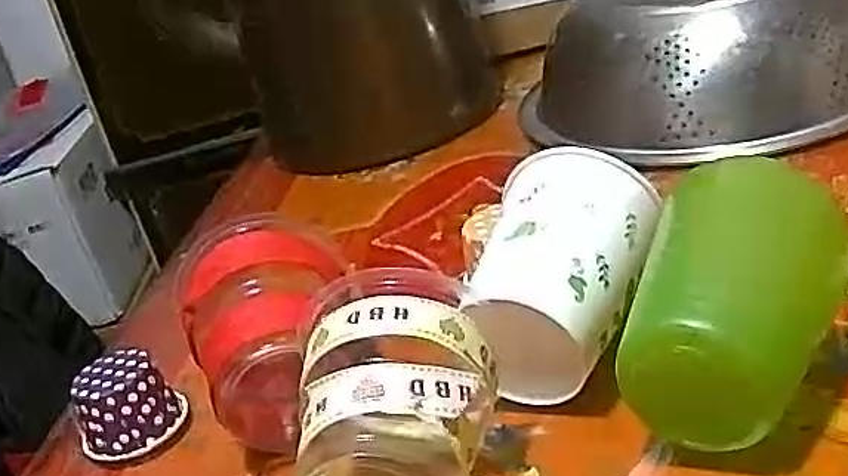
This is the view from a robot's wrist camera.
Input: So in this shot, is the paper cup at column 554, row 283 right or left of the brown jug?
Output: Right.
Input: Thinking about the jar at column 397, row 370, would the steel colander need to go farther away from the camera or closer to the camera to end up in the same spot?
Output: Closer.
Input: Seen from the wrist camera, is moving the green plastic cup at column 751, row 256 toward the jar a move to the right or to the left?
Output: Left.
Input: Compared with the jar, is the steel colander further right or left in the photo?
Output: Right.
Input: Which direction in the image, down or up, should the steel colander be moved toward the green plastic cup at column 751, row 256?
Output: Down.
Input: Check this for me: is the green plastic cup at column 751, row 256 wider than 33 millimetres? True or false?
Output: True.
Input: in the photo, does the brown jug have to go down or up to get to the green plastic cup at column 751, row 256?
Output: Down.
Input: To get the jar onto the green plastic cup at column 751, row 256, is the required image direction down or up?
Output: Up.
